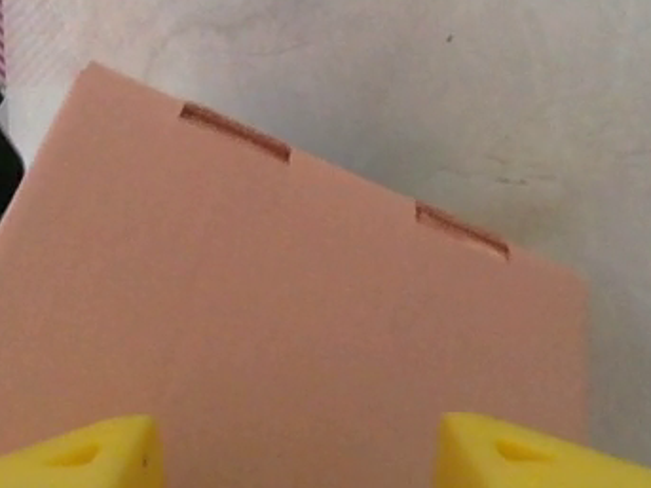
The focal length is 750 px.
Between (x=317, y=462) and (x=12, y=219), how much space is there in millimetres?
55

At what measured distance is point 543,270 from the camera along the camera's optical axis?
0.141m

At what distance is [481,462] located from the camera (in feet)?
0.260

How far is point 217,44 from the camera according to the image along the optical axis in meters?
0.275

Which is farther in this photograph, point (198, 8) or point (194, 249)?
point (198, 8)

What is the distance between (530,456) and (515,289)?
5.6cm

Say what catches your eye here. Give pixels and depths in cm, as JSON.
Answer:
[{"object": "flat panel", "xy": [255, 321], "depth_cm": 11.2}]

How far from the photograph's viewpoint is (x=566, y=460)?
3.16 inches

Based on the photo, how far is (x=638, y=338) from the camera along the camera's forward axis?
0.501ft

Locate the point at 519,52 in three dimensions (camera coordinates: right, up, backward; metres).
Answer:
(0.042, 0.042, -0.163)

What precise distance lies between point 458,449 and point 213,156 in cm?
6.0

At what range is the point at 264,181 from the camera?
0.122 metres

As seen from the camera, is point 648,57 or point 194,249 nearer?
point 194,249

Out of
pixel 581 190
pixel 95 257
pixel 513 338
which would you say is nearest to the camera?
pixel 95 257

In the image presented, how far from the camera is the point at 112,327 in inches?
4.06

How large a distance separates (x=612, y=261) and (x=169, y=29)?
219 millimetres

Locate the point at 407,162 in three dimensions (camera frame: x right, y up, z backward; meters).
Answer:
(0.022, 0.022, -0.199)

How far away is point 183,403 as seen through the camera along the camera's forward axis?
10.3cm
